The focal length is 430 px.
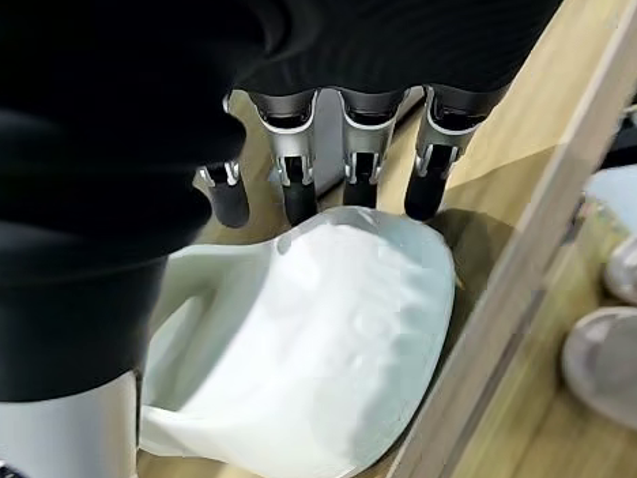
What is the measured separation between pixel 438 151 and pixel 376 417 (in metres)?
0.08

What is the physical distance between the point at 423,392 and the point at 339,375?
25 millimetres

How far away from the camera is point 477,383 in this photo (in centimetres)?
12.6

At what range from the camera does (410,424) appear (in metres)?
0.12

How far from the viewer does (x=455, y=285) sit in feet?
0.43

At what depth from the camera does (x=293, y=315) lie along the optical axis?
139mm

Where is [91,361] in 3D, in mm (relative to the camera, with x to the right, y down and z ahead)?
(-34, 18, 64)

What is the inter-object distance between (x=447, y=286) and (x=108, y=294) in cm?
9.4

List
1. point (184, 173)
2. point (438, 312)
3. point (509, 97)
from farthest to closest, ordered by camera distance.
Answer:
1. point (509, 97)
2. point (438, 312)
3. point (184, 173)

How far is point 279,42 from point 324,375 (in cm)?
8.7

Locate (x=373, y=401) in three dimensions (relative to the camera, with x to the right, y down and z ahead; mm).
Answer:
(15, 45, 115)

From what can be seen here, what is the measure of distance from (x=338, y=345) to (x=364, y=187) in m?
0.06

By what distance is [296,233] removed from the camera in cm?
15.8

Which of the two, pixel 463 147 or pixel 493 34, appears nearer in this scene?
pixel 493 34

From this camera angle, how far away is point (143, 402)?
163 millimetres

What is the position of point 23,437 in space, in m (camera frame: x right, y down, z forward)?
(-0.044, 0.030, 0.064)

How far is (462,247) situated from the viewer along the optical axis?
0.15m

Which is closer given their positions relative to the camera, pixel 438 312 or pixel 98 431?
pixel 98 431

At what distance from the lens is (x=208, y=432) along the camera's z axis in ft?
0.42

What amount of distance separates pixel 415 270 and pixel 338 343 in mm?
32

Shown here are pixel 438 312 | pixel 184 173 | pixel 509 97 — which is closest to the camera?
pixel 184 173

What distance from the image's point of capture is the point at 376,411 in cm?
11.5

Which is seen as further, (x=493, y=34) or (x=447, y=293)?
(x=447, y=293)
